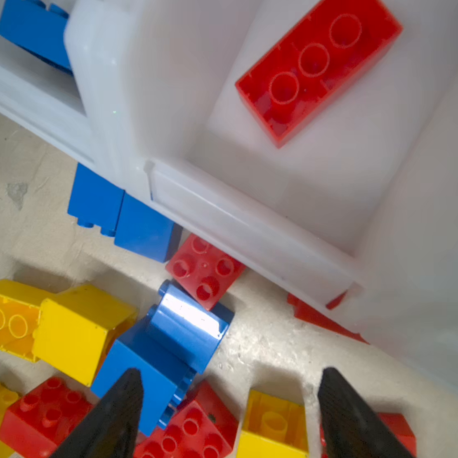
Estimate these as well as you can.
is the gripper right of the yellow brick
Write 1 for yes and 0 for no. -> 0
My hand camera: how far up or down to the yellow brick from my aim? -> 2.2 in down
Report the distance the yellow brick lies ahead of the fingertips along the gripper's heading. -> 0.6 in
